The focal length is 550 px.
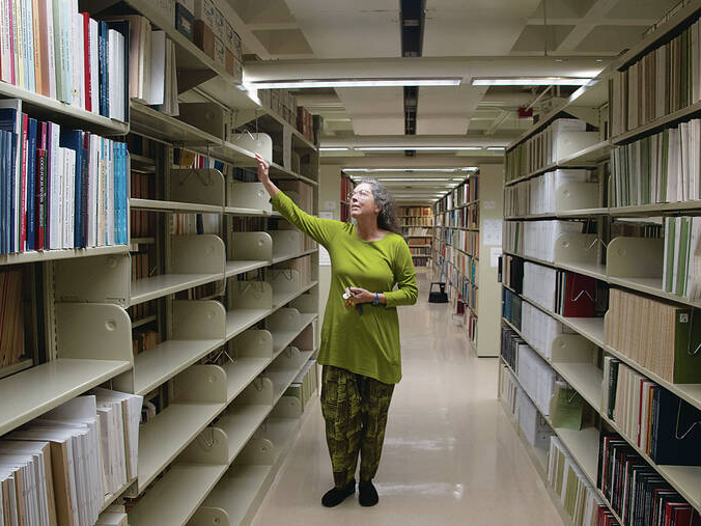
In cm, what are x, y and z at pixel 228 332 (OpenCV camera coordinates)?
(-55, 32, 249)

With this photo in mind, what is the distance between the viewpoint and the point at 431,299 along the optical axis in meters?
10.8

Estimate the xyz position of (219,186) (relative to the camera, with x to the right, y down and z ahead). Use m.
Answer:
(-0.58, -0.34, 2.41)

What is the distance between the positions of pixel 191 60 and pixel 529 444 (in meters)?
3.10

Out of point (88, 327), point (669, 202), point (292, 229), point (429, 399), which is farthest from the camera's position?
point (429, 399)

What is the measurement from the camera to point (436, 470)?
339 centimetres

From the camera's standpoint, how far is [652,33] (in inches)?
76.7

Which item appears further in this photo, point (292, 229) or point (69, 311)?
point (292, 229)

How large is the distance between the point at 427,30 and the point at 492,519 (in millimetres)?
2602

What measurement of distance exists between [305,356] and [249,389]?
46.6 inches

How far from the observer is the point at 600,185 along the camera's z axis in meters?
3.04

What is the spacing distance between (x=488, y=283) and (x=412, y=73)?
3836 millimetres

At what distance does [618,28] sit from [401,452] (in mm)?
3229

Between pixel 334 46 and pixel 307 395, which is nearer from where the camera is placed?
pixel 334 46

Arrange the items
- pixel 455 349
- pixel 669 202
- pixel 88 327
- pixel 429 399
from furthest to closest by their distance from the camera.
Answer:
pixel 455 349
pixel 429 399
pixel 669 202
pixel 88 327

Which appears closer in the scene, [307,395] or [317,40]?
[317,40]

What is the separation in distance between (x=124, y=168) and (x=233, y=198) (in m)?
1.64

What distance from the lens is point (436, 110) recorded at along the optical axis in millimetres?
4466

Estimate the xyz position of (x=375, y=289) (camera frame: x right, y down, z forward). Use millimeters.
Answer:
(126, 134, 2715)

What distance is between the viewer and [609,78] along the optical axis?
2.46 meters

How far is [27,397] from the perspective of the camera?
1.24m

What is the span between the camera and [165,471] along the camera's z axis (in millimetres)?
2418

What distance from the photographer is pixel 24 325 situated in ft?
4.93
